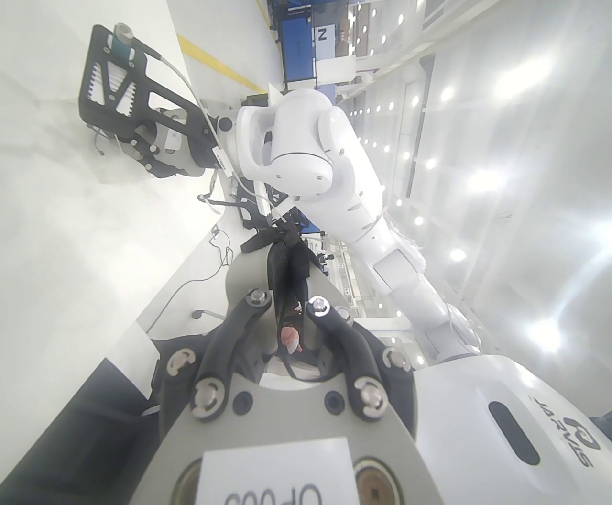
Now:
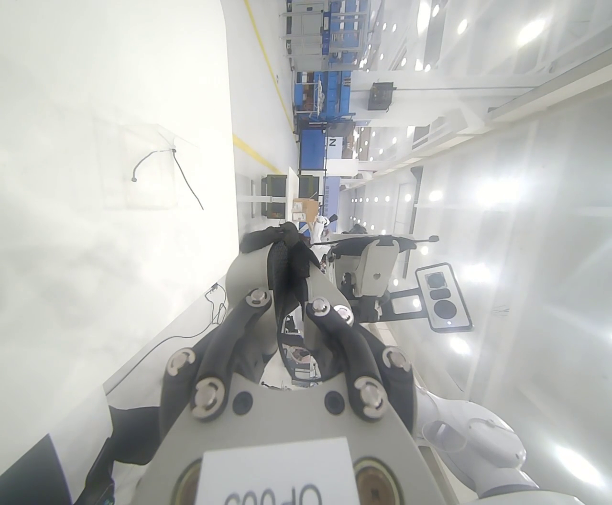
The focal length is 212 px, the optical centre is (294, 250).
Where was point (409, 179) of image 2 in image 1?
[418, 74]
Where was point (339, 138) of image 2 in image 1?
[330, 27]
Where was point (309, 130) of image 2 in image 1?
[290, 21]
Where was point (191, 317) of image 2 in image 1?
[202, 262]
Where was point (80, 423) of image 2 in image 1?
[131, 352]
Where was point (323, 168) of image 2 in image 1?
[313, 75]
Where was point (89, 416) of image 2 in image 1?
[137, 347]
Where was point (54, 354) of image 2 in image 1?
[78, 310]
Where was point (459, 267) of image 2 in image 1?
[466, 177]
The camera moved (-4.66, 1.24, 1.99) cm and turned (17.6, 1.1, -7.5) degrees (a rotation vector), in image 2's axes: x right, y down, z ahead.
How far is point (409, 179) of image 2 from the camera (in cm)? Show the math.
In image 1: (418, 74)
Lens distortion: small
With the camera's turn undone = (418, 74) rotated by (-17.6, -1.1, 7.5) degrees = (408, 178)
Parallax in x = 408 - 409 = -1 px, too small to triangulate
Estimated depth: about 565.6 cm
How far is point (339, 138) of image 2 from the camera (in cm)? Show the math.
In image 1: (330, 27)
Lens distortion: small
With the camera's turn undone = (330, 27) rotated by (-17.6, -1.1, 7.5) degrees = (338, 138)
Parallax in x = 338 - 339 = -1 px, too small to triangulate
Estimated depth: about 574.2 cm
